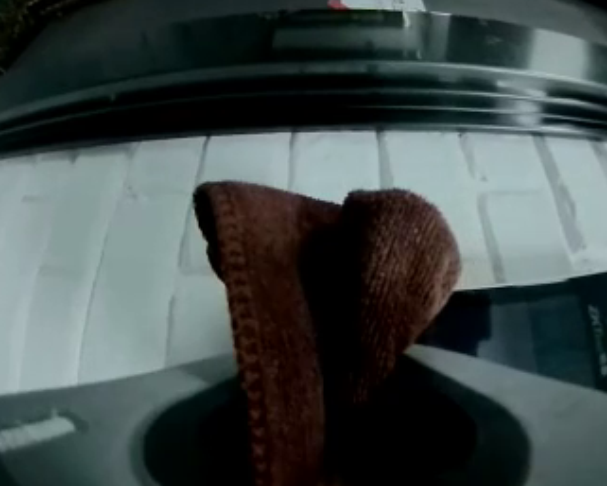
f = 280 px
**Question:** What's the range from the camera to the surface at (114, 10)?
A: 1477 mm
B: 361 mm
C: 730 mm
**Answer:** C: 730 mm

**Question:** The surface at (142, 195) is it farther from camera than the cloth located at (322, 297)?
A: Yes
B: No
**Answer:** A: Yes

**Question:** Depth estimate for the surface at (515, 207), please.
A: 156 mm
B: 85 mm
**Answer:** A: 156 mm

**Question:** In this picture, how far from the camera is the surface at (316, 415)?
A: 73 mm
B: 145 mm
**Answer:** A: 73 mm

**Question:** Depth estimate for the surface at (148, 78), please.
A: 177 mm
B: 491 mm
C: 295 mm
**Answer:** A: 177 mm

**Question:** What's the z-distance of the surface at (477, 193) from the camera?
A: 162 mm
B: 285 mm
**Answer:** A: 162 mm

